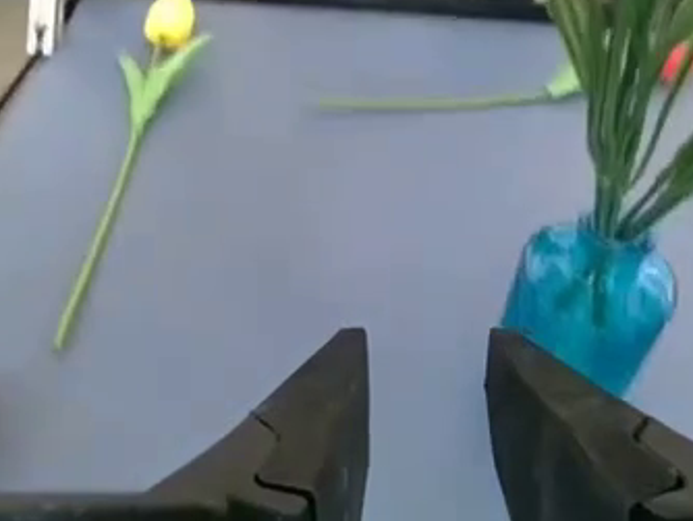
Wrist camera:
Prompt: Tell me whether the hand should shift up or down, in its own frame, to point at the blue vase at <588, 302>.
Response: down

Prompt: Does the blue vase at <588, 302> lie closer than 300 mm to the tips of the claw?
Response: yes

